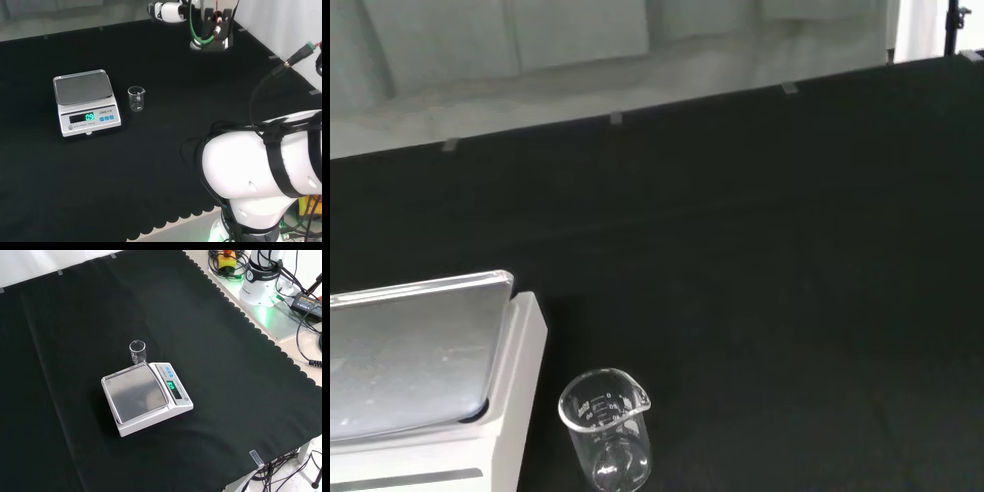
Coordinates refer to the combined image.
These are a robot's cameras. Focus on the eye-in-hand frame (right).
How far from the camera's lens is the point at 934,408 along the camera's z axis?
461 mm

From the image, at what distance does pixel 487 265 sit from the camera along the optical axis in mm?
686

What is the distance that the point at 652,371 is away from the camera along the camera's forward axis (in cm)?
52.7

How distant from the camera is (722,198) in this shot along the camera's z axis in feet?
2.389

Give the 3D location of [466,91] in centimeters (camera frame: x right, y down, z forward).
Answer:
(-36.5, -29.3, 118.6)

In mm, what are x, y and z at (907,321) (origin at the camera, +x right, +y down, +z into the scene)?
(209, 63, 534)

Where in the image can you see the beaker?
(606, 430)

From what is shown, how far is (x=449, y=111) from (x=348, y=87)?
0.571 feet

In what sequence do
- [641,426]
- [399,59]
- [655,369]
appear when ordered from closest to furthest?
[641,426] < [655,369] < [399,59]

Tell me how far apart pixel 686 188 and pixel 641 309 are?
216 millimetres

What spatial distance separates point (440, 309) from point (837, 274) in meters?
0.359

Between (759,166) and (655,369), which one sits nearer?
(655,369)

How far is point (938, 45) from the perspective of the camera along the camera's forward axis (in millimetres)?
1309

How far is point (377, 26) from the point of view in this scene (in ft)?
3.595

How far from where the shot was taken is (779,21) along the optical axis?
1213 millimetres

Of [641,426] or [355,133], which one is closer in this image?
[641,426]

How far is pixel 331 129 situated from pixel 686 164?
2.529ft

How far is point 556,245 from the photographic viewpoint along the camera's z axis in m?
0.699

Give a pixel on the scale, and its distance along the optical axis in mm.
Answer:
(422, 378), 455 mm
